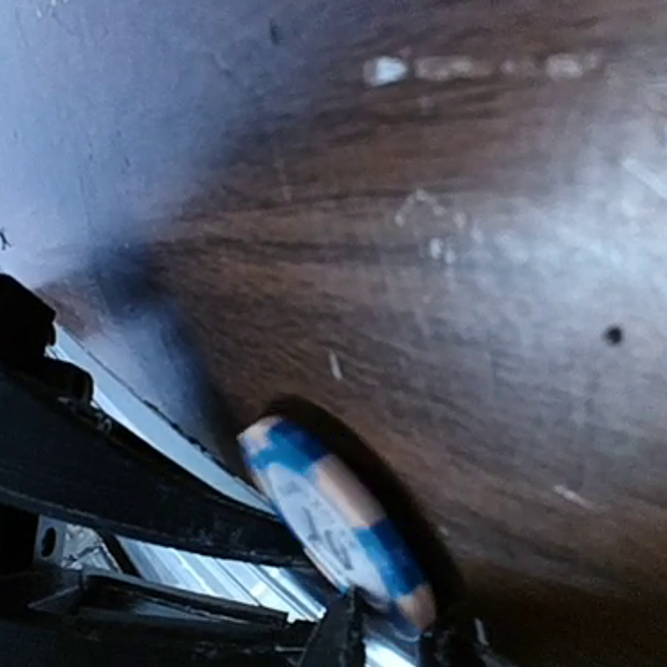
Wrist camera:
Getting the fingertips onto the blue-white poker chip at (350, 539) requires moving 0.2 inches to the left, 1.1 inches up and 0.3 inches back.
